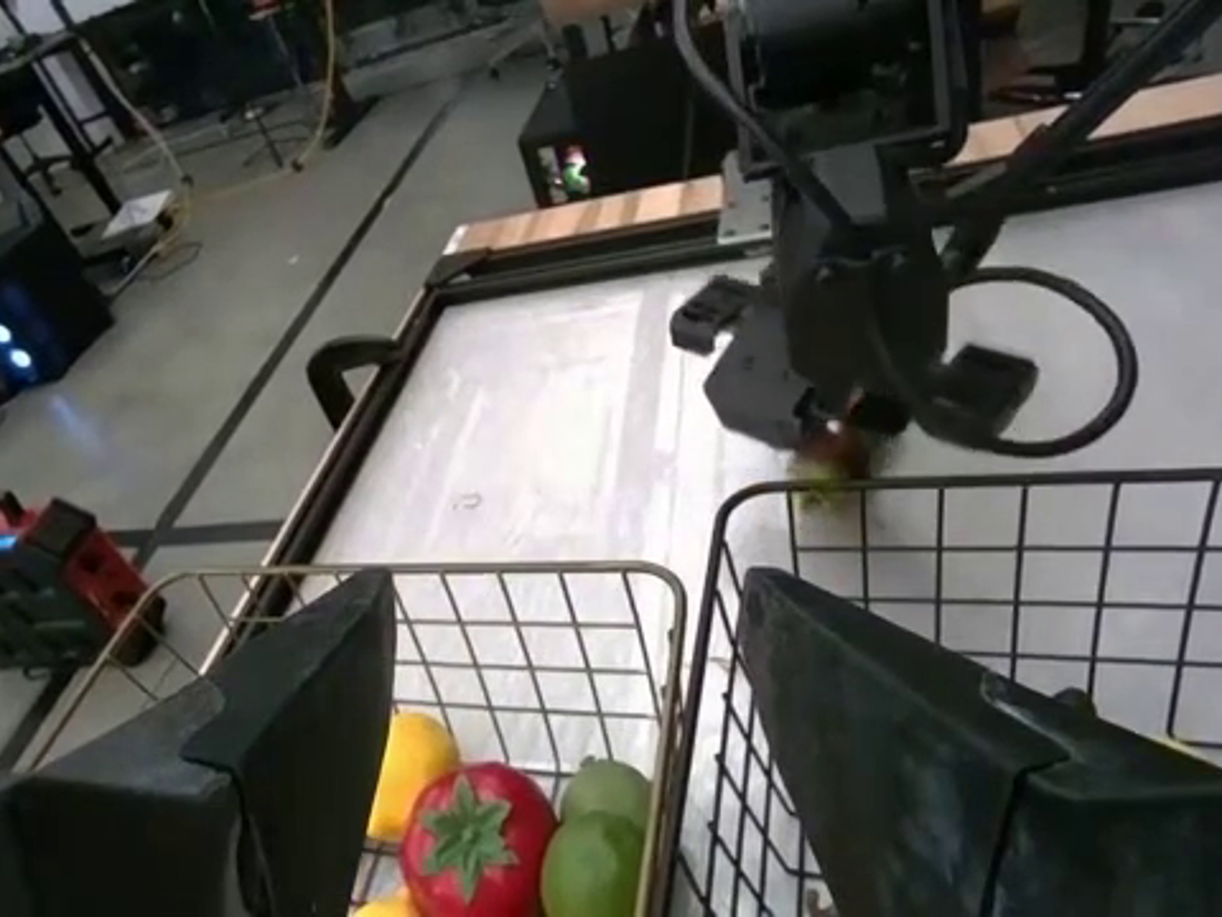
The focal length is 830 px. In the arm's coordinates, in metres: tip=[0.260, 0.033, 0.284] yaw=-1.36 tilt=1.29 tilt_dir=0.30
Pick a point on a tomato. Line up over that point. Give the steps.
Tomato: pixel (479, 829)
Where the gripper would land: below the picture
Offset right in the picture ≈ -0.083 m
Offset up in the picture ≈ 0.103 m
Picture right, in the arm's axes = (cos(yaw), sin(yaw)) = (cos(-1.36), sin(-1.36)) = (0.209, -0.978)
Picture up, in the arm's axes = (-sin(yaw), cos(yaw)) = (0.978, 0.209)
Move = offset right × picture right + offset up × picture up = -0.083 × (0.209, -0.978) + 0.103 × (0.978, 0.209) = (0.083, 0.103) m
New position = tip + move = (0.260, 0.033) + (0.083, 0.103) = (0.343, 0.136) m
Length of the move = √(0.083² + 0.103²) = 0.132 m
Already lined up (within 0.02 m)? 0.132 ≥ 0.02, so no
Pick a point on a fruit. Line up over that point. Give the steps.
Fruit: pixel (418, 755)
Where the gripper would land: below the picture
Offset right in the picture ≈ -0.122 m
Offset up in the picture ≈ 0.157 m
Picture right, in the arm's axes = (cos(yaw), sin(yaw)) = (cos(-1.36), sin(-1.36)) = (0.209, -0.978)
Picture up, in the arm's axes = (-sin(yaw), cos(yaw)) = (0.978, 0.209)
Move = offset right × picture right + offset up × picture up = -0.122 × (0.209, -0.978) + 0.157 × (0.978, 0.209) = (0.128, 0.152) m
New position = tip + move = (0.260, 0.033) + (0.128, 0.152) = (0.388, 0.185) m
Length of the move = √(0.128² + 0.152²) = 0.199 m
Already lined up (within 0.02 m)? 0.199 ≥ 0.02, so no
